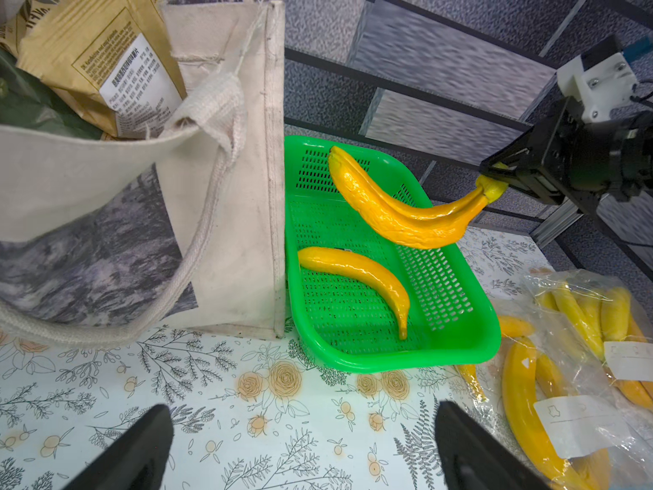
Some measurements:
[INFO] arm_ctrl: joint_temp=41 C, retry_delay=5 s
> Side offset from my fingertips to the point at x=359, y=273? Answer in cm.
right: 9.1
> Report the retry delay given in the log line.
5 s
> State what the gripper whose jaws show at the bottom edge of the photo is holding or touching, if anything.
The gripper at the bottom edge isn't holding or touching anything.
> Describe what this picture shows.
A robot arm holds yellow bananas over a green plastic basket on a floral-patterned surface, with a cream tote bag on the left and more bananas in clear plastic bags on the right.
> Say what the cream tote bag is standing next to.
The green basket
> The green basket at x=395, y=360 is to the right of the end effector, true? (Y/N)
Y
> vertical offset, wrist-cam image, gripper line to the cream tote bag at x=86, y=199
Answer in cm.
up: 5.1
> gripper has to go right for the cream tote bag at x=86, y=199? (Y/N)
N
